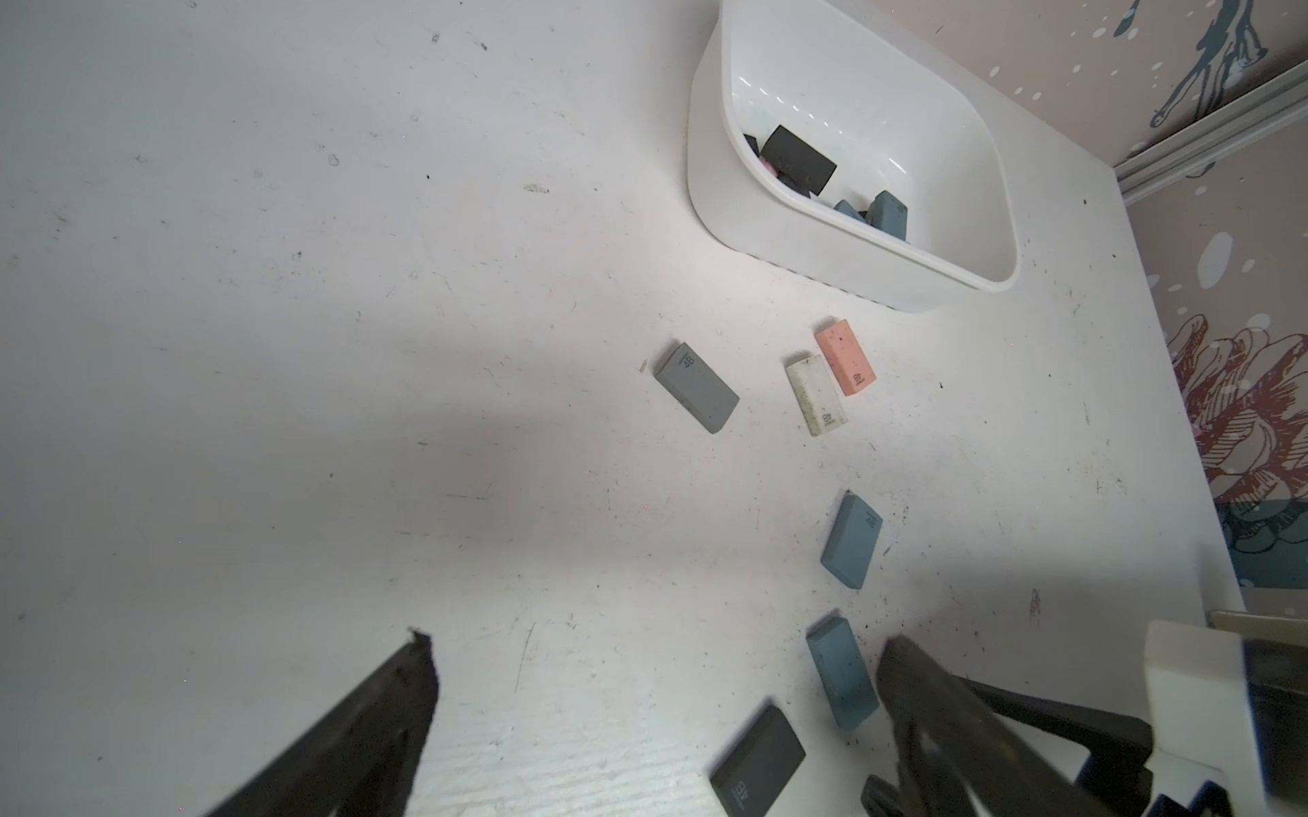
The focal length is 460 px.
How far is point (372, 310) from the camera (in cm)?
20.1
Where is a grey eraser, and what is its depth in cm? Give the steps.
Location: (687, 378)
Edges: (668, 358), (727, 418)
Apparent span = √((727 − 668)² + (418 − 358)²) = 84 px
Actual span ≈ 4.5 cm
Distance = focal length × actual span / apparent span = 460 × 4.5 / 84 = 24.6 cm
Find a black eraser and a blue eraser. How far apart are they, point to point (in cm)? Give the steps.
Black eraser: at (751, 778), depth ≈ 20.7 cm
Blue eraser: at (851, 542), depth ≈ 26.5 cm
Offset in the image plane ≈ 10.9 cm
Depth offset = 26.5 − 20.7 = 5.8 cm
Distance = √(offset in the image plane² + depth offset²) = √(10.9² + 5.8²) = 12.3 cm
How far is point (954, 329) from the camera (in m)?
0.38
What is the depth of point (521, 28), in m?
0.27
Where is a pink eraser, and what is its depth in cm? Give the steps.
Location: (838, 342)
Edges: (830, 327), (862, 389)
Apparent span = √((862 − 830)² + (389 − 327)²) = 70 px
Actual span ≈ 4.4 cm
Distance = focal length × actual span / apparent span = 460 × 4.4 / 70 = 28.9 cm
